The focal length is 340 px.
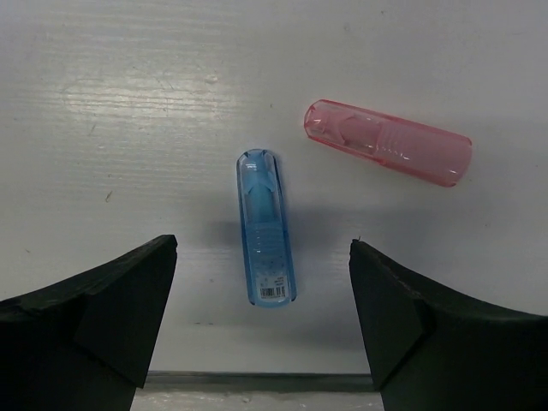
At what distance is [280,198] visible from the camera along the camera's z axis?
176mm

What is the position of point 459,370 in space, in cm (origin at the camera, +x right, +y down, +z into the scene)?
(3.5, 3.0, 6.2)

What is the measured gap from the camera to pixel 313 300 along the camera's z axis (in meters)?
0.193

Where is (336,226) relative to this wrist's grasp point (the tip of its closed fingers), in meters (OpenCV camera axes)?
(0.040, -0.007, 0.035)

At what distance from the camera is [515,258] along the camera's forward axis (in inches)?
7.45

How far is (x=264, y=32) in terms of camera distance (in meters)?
0.163

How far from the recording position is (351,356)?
7.95 inches

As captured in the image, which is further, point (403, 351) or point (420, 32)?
point (420, 32)

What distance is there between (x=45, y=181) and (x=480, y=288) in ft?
0.819

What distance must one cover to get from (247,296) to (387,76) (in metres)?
0.140

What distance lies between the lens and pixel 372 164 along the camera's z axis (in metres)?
0.177

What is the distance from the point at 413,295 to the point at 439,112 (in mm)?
124

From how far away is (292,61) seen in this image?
16.6 centimetres

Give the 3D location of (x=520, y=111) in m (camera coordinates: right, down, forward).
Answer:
(0.127, -0.050, 0.172)

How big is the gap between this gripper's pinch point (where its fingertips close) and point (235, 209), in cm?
3.9

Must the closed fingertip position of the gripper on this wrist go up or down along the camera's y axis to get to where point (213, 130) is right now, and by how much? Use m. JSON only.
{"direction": "up", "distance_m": 0.057}

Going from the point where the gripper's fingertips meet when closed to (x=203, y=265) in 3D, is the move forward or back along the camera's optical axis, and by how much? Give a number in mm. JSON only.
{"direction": "forward", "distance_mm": 39}

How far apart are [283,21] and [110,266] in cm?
13.5

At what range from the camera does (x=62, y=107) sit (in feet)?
0.557

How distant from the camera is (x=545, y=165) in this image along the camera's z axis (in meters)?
0.178

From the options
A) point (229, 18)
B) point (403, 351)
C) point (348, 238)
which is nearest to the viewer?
point (403, 351)

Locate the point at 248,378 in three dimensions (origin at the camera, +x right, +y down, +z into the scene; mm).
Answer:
(-15, 104, 204)

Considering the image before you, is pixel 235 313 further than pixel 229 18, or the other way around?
pixel 235 313

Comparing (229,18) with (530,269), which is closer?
(229,18)

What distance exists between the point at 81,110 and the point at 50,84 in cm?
1.9

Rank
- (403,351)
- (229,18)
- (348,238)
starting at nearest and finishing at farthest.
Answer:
(403,351), (229,18), (348,238)

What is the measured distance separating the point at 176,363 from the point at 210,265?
0.220ft
